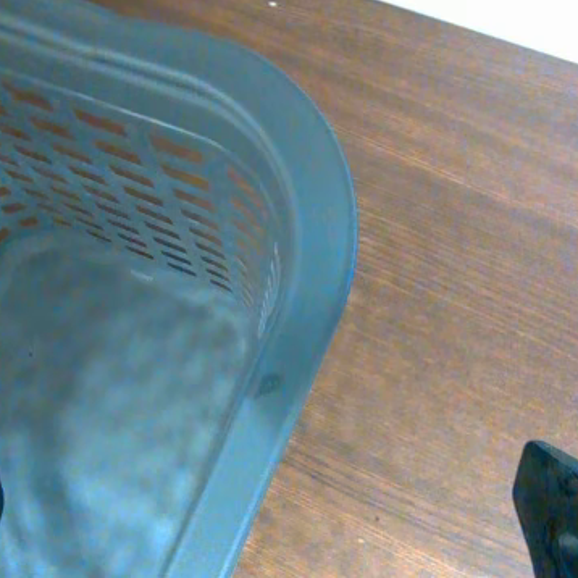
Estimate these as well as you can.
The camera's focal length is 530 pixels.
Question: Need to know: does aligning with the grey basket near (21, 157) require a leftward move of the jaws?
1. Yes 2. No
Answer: 1. Yes

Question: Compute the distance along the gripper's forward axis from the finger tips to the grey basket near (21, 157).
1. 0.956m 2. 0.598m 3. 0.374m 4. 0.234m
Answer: 4. 0.234m

